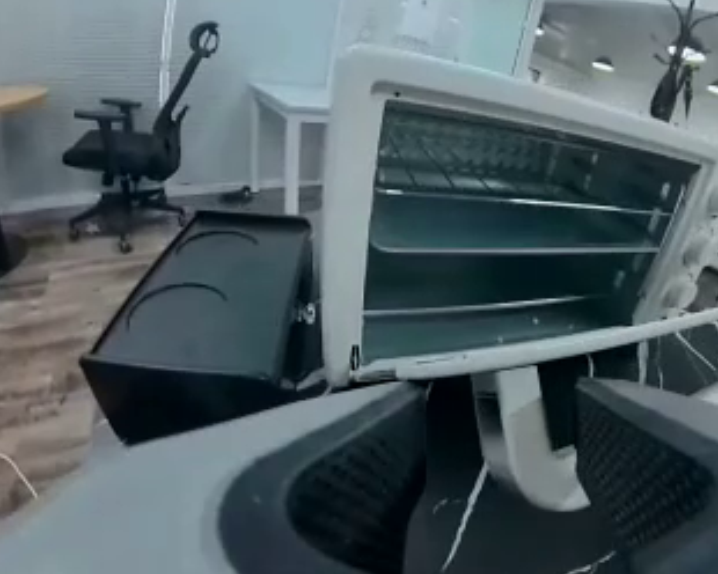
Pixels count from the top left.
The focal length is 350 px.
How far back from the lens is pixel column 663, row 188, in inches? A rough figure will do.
10
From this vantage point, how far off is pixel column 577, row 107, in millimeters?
177
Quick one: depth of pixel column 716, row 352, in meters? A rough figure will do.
0.32
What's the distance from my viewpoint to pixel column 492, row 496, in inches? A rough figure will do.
10
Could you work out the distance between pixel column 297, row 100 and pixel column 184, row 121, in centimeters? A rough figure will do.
99
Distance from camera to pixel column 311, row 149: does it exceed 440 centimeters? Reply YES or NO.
NO
